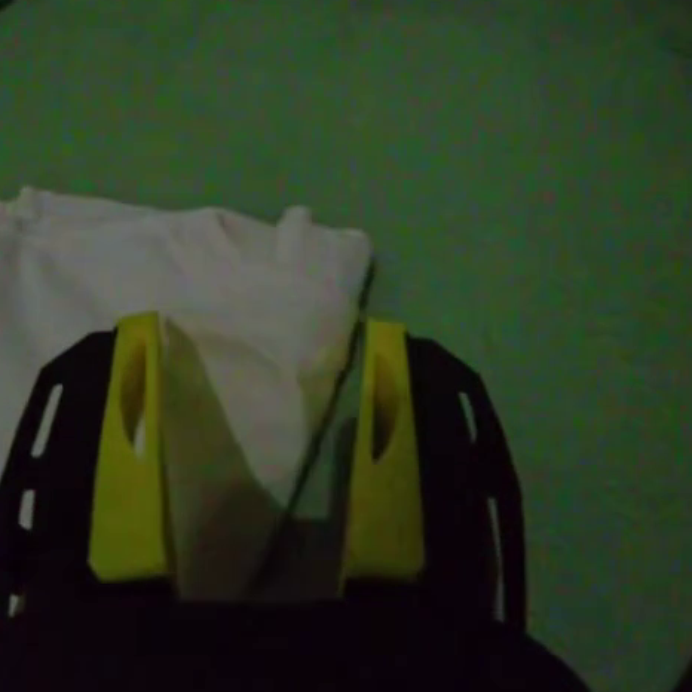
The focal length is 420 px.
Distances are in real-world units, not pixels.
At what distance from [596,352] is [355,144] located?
18.8 centimetres

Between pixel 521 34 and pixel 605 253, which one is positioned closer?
pixel 605 253

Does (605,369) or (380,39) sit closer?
(605,369)

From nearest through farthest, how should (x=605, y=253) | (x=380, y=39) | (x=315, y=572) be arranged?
1. (x=315, y=572)
2. (x=605, y=253)
3. (x=380, y=39)

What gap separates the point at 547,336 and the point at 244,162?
20.8 cm

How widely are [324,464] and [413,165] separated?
7.19 inches

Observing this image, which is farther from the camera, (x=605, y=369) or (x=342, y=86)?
(x=342, y=86)

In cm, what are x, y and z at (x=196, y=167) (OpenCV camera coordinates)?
(-9.7, -12.1, 25.2)

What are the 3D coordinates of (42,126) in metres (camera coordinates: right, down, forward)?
(-0.279, -0.210, 0.291)

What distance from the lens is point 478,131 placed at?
0.258 metres

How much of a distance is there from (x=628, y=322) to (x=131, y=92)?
413 mm

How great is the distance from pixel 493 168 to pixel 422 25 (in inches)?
7.87

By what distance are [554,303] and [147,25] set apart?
19.84 inches

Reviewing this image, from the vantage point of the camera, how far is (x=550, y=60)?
300 mm

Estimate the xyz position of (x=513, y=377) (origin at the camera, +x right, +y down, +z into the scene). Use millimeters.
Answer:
(80, 15, 193)

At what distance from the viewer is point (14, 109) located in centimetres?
31.4

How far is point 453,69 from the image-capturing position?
0.290 meters

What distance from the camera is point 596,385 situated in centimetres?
19.0

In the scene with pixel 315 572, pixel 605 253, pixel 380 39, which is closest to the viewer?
pixel 315 572

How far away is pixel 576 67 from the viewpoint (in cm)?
29.7

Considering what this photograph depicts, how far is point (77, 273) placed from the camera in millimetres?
217

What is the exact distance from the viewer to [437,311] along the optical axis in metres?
0.207

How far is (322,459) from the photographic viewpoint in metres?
0.180
